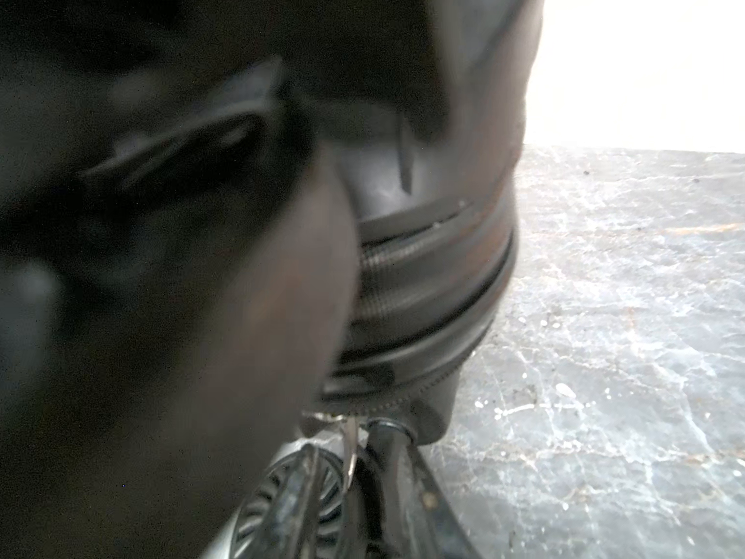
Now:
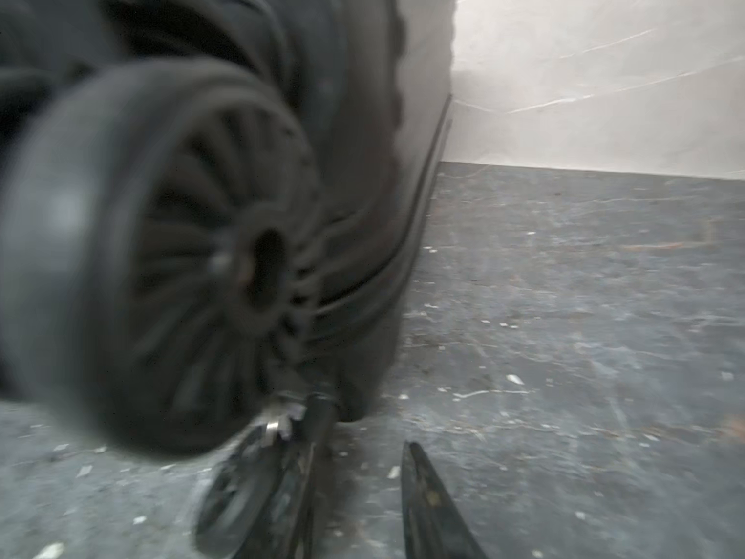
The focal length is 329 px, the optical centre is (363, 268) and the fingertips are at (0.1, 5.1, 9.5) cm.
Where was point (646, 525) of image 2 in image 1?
out of view
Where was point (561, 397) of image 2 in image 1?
[624, 411]
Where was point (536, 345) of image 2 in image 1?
[585, 347]
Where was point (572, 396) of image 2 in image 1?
[638, 410]
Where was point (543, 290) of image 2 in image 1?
[585, 281]
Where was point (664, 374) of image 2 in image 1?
[744, 381]
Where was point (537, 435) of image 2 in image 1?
[601, 462]
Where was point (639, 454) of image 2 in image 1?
[733, 486]
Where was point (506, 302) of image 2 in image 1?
[543, 296]
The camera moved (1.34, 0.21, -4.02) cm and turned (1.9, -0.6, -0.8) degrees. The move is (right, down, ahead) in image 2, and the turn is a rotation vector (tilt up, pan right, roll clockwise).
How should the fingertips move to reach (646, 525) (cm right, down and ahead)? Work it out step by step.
In image 1: out of view, so can't triangulate
Depth: about 16.4 cm
Right of the camera: about 14.2 cm
Down from the camera: about 12.0 cm
From the fingertips = (right, down, depth) - fingertips = (14.2, 12.0, 16.4) - (0.1, 5.1, 9.5) = (14.1, 6.9, 6.9) cm
Between the fingers? no
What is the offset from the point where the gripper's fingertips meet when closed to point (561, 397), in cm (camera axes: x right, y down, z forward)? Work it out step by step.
In image 1: (624, 411)
Lens distortion: small
With the camera's turn undone = (624, 411) rotated by (-1.9, 0.6, 0.8) degrees = (632, 429)
Disparity in x = 632 - 561 = 71 px
Pixels from centre = 632 - 363 = 269 px
Depth = (focal length * move right - pixels from centre * move ahead) / disparity = (329 * 1.34 - 269 * (-4.02)) / 71 = (440.86 - (-1081.38)) / 71 = 1522.24 / 71 = 21.4 cm
Right of the camera: about 12.9 cm
Down from the camera: about 7.8 cm
From the fingertips = (right, down, depth) - fingertips = (12.9, 7.8, 21.4) - (0.1, 5.1, 9.5) = (12.8, 2.7, 11.9) cm
Between the fingers? no
